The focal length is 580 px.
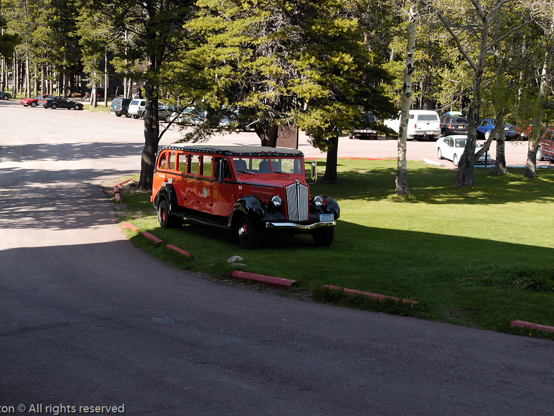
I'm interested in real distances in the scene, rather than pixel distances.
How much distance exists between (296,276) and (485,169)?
23.7 meters

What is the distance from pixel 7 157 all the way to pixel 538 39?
93.6 ft

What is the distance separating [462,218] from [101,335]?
12882 mm

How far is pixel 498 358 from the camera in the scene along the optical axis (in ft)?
21.5

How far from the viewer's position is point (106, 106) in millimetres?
69310

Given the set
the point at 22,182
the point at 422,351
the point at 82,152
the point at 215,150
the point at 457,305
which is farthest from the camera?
the point at 82,152

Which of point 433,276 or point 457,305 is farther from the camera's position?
point 433,276

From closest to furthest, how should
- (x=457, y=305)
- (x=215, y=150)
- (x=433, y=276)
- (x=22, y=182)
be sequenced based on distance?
(x=457, y=305) < (x=433, y=276) < (x=215, y=150) < (x=22, y=182)

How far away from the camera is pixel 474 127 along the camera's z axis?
2459 cm

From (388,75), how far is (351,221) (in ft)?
26.1

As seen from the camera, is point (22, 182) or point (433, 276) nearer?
point (433, 276)

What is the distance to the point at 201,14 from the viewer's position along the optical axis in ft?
67.7

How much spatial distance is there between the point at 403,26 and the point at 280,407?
75.6ft

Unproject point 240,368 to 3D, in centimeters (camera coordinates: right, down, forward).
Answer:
(-38, 170, 610)

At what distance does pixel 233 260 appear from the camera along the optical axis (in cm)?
1171

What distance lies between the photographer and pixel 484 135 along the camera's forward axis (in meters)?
44.9

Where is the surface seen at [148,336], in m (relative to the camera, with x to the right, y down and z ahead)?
(-1.60, 1.61, 7.20)

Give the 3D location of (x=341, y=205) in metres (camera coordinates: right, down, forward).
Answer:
(2.27, -0.10, 20.24)

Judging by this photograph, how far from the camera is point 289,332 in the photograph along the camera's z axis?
747 cm

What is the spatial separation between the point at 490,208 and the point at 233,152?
33.9ft

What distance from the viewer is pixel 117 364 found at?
6.17m

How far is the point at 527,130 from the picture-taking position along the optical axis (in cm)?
2427

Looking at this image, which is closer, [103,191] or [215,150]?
[215,150]
